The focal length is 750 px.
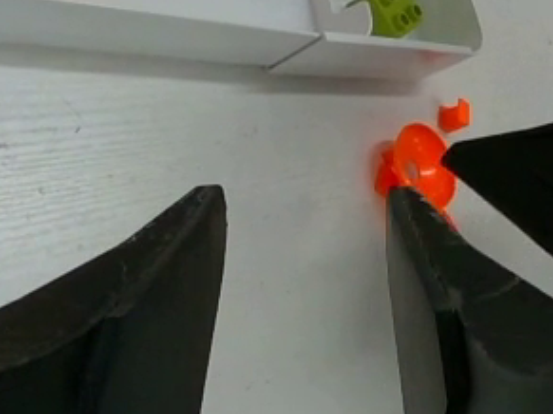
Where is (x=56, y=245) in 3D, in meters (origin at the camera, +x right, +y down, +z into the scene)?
(-0.076, 0.013, 0.270)

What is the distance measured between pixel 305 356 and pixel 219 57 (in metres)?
0.135

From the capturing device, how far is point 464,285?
0.093 metres

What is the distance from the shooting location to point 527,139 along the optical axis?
0.309m

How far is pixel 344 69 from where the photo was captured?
1.216 feet

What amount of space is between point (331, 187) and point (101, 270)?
268mm

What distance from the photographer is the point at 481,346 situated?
7.0 centimetres

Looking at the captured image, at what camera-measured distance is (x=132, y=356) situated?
0.287ft

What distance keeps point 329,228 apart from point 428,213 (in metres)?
0.232

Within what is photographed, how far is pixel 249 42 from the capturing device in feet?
1.035

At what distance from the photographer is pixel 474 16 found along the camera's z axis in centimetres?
41.2

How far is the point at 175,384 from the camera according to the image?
0.110 metres

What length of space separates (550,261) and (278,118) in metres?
0.230

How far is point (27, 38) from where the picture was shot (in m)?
0.273

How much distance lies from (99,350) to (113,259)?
0.031 metres

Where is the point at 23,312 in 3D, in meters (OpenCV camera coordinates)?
(-0.028, 0.012, 0.089)

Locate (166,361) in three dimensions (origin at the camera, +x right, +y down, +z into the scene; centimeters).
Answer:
(-1.4, 2.0, 10.4)
